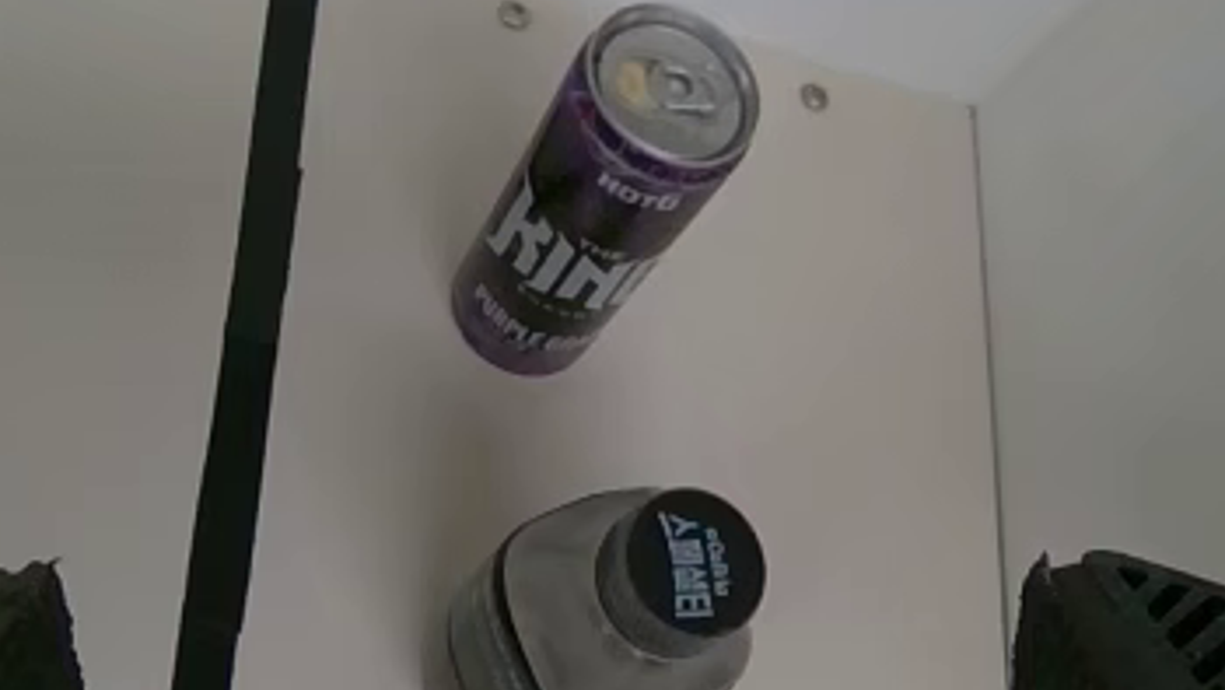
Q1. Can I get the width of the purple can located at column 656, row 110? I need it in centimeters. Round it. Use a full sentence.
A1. The purple can located at column 656, row 110 measures 5 centimeters across.

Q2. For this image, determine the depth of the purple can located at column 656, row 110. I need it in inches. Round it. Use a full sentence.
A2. The purple can located at column 656, row 110 is at a depth of 16 inches.

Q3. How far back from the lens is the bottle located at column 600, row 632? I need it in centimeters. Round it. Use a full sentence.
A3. From where the picture was taken, the bottle located at column 600, row 632 is about 35 centimeters away.

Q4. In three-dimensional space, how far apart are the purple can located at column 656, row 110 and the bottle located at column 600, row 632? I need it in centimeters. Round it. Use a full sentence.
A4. The estimated distance from the bottle located at column 600, row 632 to the purple can located at column 656, row 110 is 15 centimeters.

